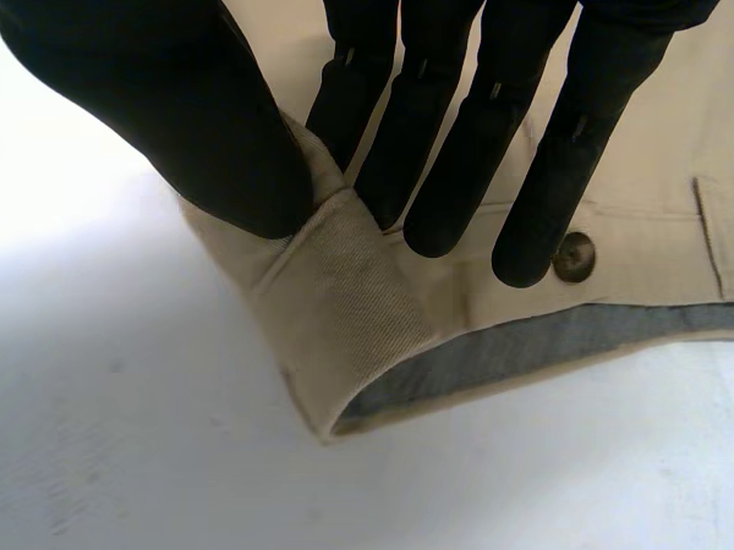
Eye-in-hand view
Operator: Looking at this photo, what's the depth of the dark button at [575, 257]? [inches]
Robot: 7.4 inches
Operator: Is pixel [634, 491] at less than 5 inches from the camera? Return a boolean.
Robot: false
Operator: Please report the distance between the lens and pixel [453, 298]. [inches]
Robot: 7.1 inches
